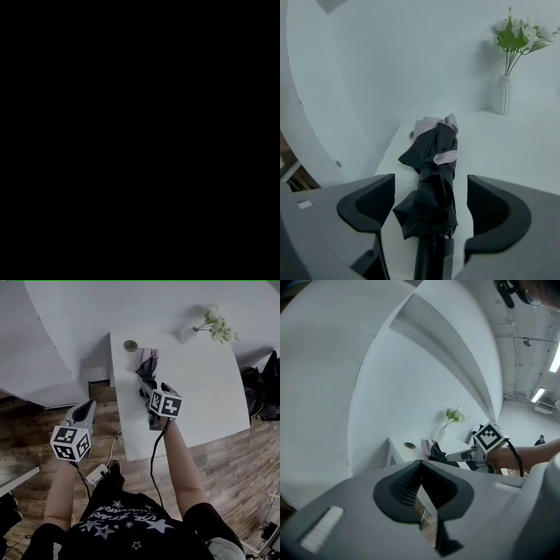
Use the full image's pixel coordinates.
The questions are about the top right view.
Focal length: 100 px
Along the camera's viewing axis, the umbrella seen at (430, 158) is 15.0cm out.
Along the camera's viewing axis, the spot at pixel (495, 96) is 27.4cm out.
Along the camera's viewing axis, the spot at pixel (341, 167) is 33.0cm out.
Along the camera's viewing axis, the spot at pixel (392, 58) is 27.5cm out.
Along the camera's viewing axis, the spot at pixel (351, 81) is 33.0cm out.
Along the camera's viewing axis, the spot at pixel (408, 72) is 29.9cm out.
